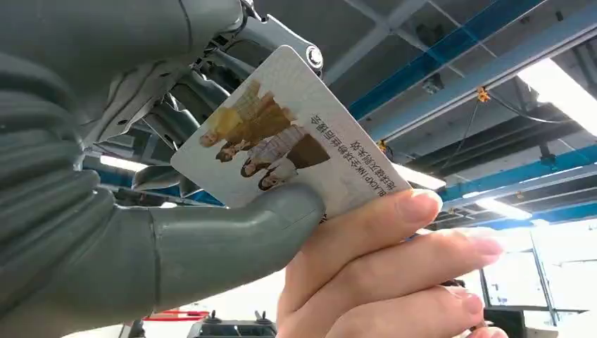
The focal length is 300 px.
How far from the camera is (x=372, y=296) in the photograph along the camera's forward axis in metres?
0.11

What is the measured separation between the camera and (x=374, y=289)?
10.8 centimetres
